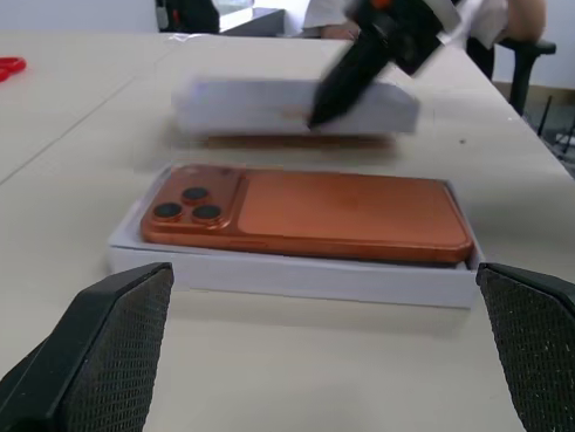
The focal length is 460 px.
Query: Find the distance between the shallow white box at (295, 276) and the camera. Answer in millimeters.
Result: 216 millimetres
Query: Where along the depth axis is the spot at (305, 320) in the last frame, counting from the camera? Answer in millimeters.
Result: 206 millimetres
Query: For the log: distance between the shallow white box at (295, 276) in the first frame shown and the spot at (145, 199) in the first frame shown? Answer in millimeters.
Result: 97 millimetres
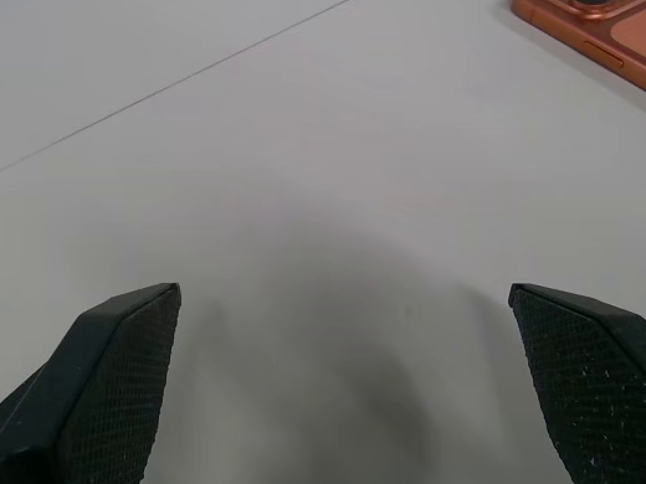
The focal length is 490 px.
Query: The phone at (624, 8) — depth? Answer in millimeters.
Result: 187 millimetres
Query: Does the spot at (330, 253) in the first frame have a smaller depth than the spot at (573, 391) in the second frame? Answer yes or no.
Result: no
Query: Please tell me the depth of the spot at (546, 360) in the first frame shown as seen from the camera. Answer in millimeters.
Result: 76 millimetres
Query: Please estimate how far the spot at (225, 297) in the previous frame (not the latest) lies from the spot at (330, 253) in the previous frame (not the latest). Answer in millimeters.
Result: 54 millimetres
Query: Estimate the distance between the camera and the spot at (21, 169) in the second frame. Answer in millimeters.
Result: 176 millimetres
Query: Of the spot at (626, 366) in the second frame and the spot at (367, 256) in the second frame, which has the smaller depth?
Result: the spot at (626, 366) in the second frame
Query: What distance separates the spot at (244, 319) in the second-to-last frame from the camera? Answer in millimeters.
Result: 206 millimetres
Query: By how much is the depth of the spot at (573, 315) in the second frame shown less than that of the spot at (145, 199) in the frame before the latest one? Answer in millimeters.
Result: 172 millimetres
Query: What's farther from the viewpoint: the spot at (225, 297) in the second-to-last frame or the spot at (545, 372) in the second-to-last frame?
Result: the spot at (225, 297) in the second-to-last frame
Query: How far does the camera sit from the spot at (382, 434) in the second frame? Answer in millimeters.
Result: 108 millimetres
